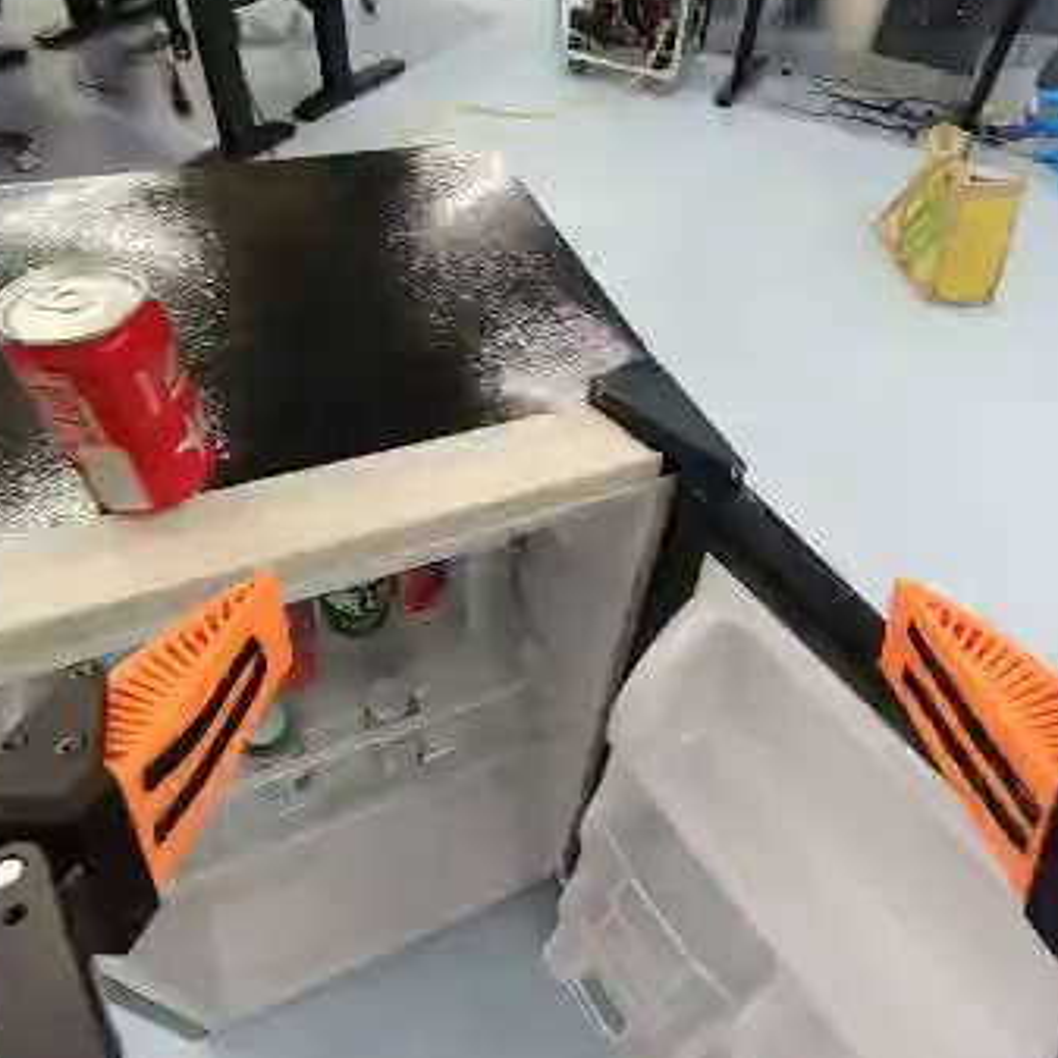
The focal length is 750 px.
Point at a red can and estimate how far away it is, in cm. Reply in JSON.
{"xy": [86, 337], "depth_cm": 27.8}
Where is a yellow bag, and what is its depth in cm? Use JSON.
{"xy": [949, 227], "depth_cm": 198.0}
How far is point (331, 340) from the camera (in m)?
0.45
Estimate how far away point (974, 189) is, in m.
1.91
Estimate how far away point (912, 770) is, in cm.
33.6
